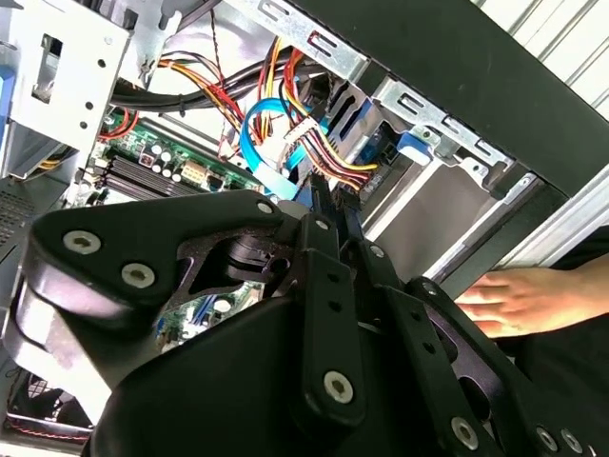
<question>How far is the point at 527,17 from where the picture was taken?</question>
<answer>It's about 30.6 cm away.</answer>
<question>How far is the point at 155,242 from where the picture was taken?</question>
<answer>It's about 7.7 cm away.</answer>
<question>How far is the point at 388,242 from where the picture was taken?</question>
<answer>It's about 31.9 cm away.</answer>
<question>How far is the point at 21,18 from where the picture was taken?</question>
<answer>It's about 14.3 cm away.</answer>
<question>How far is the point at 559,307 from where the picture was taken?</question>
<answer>It's about 44.8 cm away.</answer>
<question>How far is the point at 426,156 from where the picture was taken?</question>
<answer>It's about 18.7 cm away.</answer>
